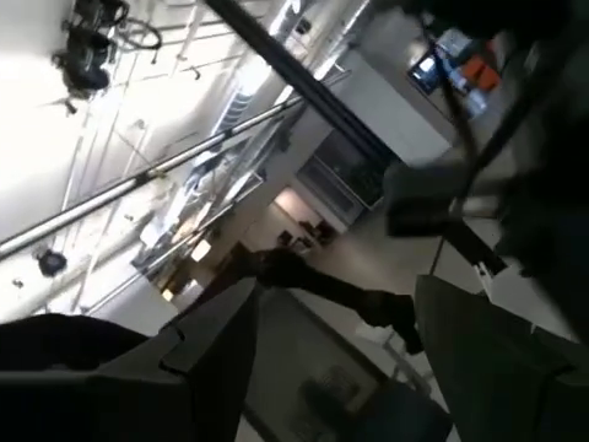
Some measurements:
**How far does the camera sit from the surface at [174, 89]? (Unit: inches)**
About 148.1 inches.

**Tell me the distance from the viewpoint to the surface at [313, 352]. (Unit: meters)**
Roughly 1.535 meters from the viewpoint.

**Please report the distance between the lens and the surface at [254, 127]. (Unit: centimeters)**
About 494.4 centimeters from the camera.

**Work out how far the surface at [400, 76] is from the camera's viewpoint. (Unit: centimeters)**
Maybe 493.0 centimeters.

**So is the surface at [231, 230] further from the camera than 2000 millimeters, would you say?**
yes

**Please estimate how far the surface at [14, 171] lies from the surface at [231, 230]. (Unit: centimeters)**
My estimate is 272.4 centimeters.

